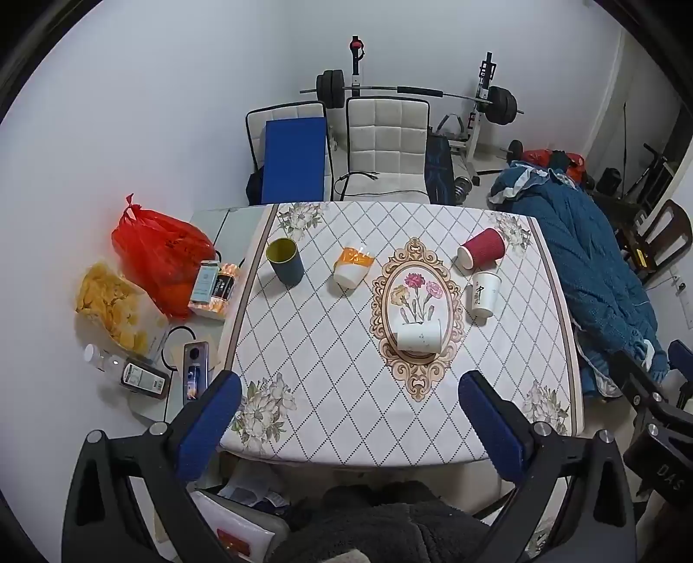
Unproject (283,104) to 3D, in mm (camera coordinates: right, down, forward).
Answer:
(-328, -958, 1062)

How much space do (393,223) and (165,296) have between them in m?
0.660

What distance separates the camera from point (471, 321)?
22.87 inches

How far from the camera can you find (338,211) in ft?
2.522

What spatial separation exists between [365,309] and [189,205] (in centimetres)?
74.2

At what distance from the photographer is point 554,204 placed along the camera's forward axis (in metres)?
1.293

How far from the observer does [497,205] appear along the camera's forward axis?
5.565 feet

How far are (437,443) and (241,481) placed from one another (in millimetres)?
852

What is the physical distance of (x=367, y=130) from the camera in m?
1.148

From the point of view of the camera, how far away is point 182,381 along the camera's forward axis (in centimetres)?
53.4

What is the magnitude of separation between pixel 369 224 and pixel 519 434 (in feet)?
2.338

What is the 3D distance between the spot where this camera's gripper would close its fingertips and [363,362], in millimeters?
437

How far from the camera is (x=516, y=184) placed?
56.89 inches

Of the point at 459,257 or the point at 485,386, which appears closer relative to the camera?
the point at 485,386

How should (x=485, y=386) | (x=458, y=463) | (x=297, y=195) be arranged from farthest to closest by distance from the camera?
(x=297, y=195), (x=458, y=463), (x=485, y=386)

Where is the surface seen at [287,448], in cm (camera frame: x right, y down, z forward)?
(-12.3, 31.3, 46.7)

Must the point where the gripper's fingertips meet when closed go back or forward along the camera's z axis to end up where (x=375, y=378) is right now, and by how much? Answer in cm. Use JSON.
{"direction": "forward", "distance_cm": 40.4}

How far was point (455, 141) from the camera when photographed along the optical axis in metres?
2.012

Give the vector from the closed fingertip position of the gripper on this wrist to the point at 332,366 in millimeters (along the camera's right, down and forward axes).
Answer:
(-33, 118, 422)

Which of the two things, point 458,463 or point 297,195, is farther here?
point 297,195

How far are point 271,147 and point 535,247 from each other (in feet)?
3.911

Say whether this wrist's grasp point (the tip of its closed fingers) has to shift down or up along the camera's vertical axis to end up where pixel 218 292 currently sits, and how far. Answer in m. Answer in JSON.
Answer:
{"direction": "up", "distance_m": 0.042}

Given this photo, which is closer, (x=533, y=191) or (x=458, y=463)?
(x=458, y=463)

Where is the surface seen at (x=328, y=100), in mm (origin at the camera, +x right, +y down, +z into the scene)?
(-143, -1403, 1544)

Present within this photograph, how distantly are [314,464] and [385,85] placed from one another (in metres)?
2.467

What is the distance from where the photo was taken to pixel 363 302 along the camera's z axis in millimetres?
620

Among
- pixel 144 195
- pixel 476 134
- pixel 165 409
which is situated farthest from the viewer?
pixel 476 134
